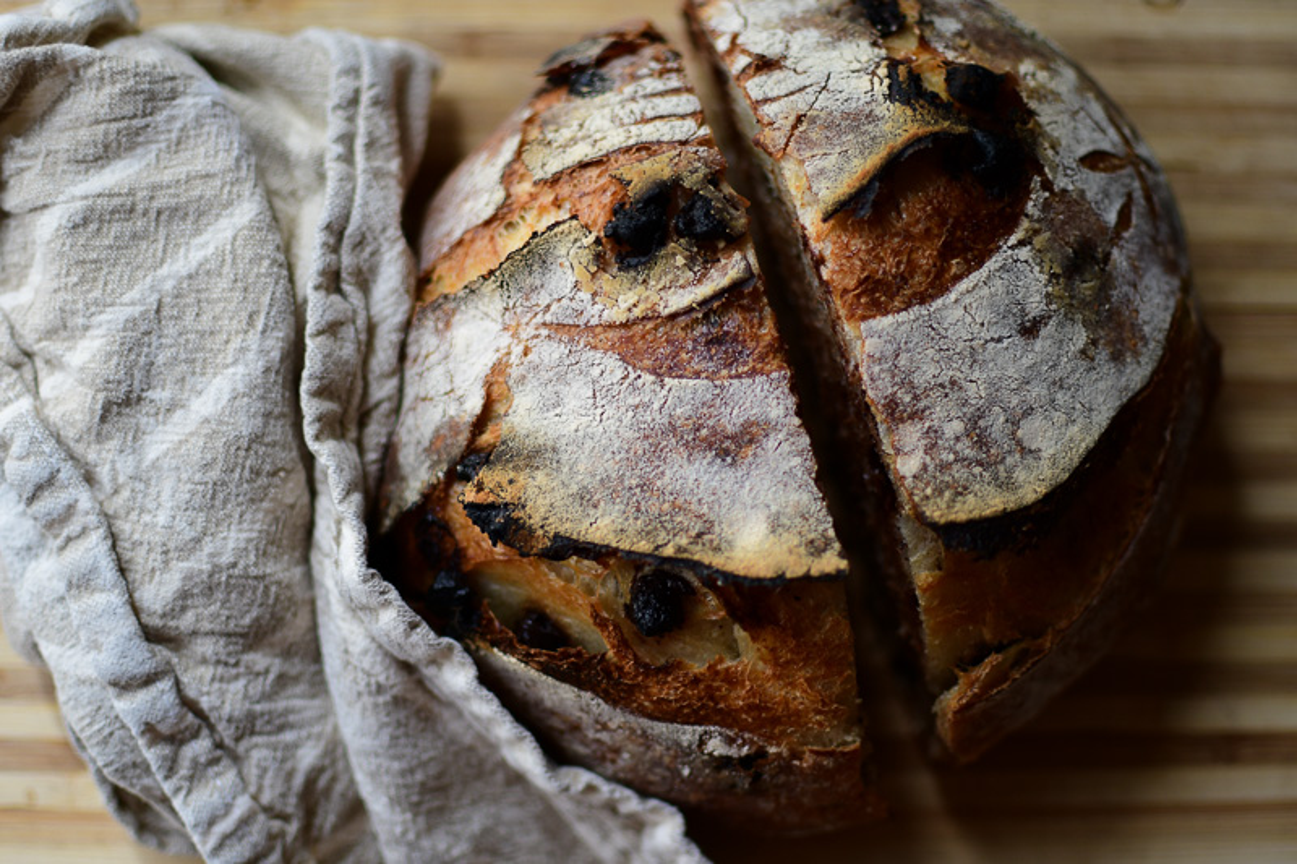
Which has more distance from the camera: the surface at column 1100, row 420 or the surface at column 485, row 60?
Answer: Comparing the surface at column 485, row 60 with the surface at column 1100, row 420, the object at greater depth is the surface at column 485, row 60.
How far does the crusty bread crust at column 628, row 461 lie from the point of view of this shot? No need to be exact.
Answer: The z-distance from the camera to the crusty bread crust at column 628, row 461 is 33 centimetres.
Does the surface at column 910, row 328 fall at a range of less than 20 centimetres from the camera?
Answer: No
